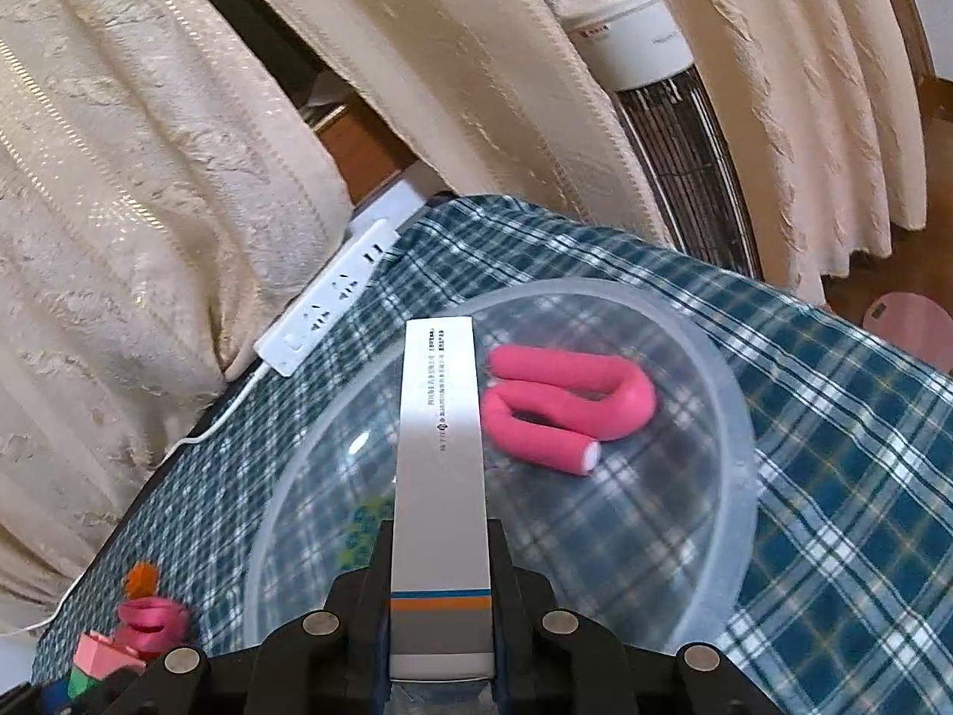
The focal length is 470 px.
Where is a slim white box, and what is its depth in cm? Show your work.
Position in the image: (441, 486)
Edge pixels: (395, 499), (485, 499)
Size in pixels = 485 - 395 = 90 px
Physical size ≈ 2.1 cm
Depth = focal length * physical size / size in pixels = 470 * 2.1 / 90 = 11.0 cm
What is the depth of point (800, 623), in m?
0.091
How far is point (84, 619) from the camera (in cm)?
47.6
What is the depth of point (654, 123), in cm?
39.8
